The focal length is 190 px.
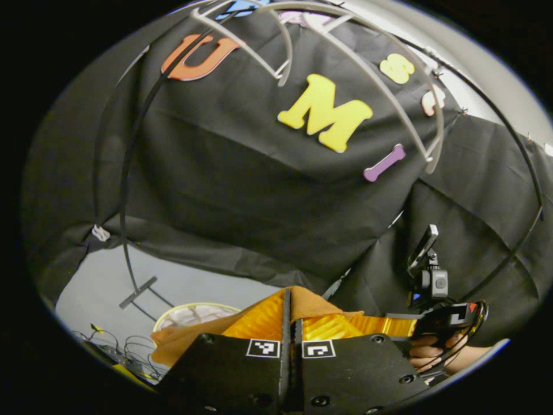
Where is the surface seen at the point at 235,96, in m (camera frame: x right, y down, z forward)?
(-0.150, -0.419, 0.504)

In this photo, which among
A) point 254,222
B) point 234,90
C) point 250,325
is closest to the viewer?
point 250,325

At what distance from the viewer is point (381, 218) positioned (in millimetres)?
818

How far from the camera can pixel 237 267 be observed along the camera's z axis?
0.845 m

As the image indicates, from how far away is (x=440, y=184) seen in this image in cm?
60.4

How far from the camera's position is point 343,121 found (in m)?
0.585

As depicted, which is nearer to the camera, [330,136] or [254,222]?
[330,136]

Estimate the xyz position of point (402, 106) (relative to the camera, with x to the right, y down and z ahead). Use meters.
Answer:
(0.532, -0.510, 0.549)

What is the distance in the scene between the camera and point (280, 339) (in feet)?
0.240

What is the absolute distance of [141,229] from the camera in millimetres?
730

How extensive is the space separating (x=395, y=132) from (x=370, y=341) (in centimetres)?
85.4

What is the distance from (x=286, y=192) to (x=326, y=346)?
662 mm

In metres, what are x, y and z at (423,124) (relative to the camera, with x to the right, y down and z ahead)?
(0.686, -0.463, 0.588)

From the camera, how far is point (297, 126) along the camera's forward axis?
585mm

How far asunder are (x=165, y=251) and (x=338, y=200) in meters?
0.886

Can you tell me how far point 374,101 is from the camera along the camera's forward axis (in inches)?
21.37

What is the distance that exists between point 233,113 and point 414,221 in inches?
36.98

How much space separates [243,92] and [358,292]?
1076 mm

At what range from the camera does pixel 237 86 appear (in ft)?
1.589

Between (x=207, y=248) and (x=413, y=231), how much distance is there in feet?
3.256

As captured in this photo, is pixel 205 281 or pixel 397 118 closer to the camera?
pixel 397 118

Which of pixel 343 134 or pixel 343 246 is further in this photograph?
pixel 343 246

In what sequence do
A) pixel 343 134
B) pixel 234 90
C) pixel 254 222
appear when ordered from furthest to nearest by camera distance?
pixel 254 222
pixel 343 134
pixel 234 90
